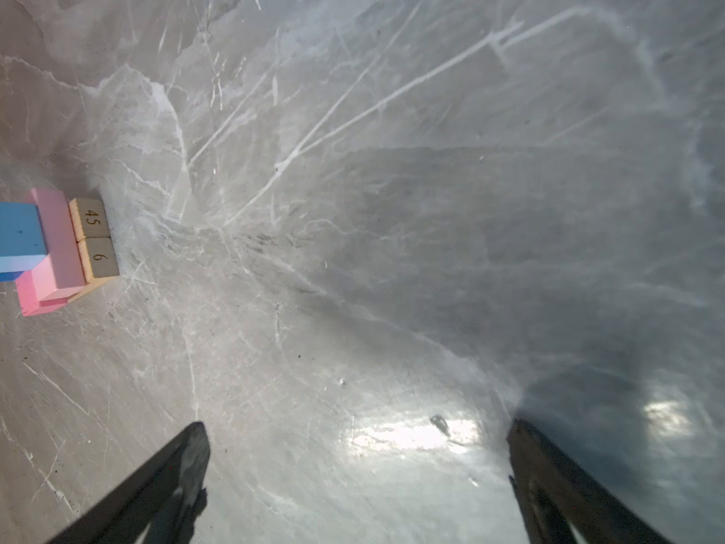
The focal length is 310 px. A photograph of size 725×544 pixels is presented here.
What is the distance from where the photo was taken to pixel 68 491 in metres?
0.270

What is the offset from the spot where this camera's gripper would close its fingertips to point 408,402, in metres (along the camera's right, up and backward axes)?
(0.020, 0.002, -0.022)

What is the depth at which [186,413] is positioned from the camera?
181 millimetres

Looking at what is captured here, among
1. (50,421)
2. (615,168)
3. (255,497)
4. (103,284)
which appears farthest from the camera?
(50,421)

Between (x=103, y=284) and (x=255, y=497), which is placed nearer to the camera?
(x=255, y=497)

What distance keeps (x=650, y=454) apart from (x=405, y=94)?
126 mm

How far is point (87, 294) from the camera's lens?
221 millimetres

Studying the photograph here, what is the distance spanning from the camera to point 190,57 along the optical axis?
150mm

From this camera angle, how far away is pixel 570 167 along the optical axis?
8.8 cm

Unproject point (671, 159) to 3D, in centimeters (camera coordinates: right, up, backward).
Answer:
(7.9, 2.7, -7.8)

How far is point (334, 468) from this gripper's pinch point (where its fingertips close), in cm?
5.3

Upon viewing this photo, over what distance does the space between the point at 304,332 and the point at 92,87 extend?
0.211 m

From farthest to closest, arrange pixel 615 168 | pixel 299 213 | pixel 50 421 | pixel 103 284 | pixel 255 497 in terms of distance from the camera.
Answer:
pixel 50 421 > pixel 103 284 > pixel 255 497 > pixel 299 213 > pixel 615 168

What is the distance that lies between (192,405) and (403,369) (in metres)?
0.135

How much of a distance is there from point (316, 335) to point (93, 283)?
0.167 meters

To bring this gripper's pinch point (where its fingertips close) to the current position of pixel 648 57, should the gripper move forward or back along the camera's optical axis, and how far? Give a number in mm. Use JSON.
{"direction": "back", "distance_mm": 18}

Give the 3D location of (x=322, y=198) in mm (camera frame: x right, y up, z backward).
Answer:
(-17, 28, -125)

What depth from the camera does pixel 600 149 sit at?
8.4 cm

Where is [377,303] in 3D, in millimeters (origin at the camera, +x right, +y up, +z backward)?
(6, -11, -119)

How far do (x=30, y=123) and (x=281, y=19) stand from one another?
258mm

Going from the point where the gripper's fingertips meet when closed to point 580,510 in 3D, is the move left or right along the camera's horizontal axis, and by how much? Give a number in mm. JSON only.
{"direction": "right", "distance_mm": 49}

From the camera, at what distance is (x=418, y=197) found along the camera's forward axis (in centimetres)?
10.8

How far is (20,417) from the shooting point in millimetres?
309

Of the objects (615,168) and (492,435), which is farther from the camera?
(492,435)

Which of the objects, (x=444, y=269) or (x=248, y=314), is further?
(x=248, y=314)

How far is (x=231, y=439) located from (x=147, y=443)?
3.37 inches

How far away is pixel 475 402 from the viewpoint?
0.107 metres
